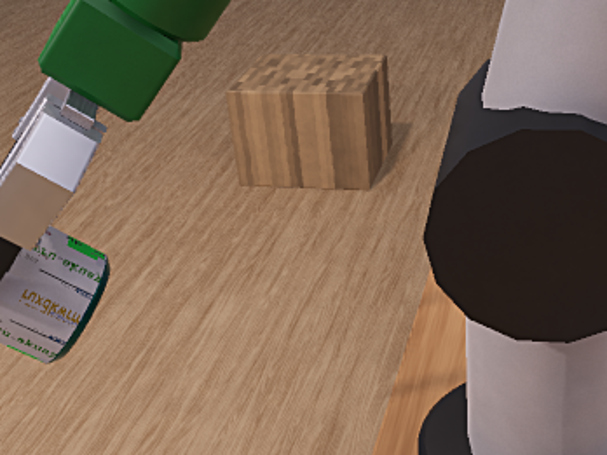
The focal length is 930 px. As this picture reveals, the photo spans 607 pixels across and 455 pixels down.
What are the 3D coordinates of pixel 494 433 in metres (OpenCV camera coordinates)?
(0.091, 0.098, 0.438)

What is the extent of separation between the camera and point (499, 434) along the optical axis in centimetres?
43.6

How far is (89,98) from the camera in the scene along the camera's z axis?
0.431m

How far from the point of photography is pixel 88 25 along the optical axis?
0.412 metres

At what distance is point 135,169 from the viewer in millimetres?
2908

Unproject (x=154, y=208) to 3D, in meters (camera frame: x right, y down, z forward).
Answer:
(-0.416, -0.053, 2.660)

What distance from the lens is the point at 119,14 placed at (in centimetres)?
41.4

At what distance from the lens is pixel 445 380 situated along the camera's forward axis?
0.576m

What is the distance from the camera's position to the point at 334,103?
252.1 centimetres

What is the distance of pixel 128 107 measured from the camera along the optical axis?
0.431m

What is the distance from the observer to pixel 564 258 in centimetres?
35.9
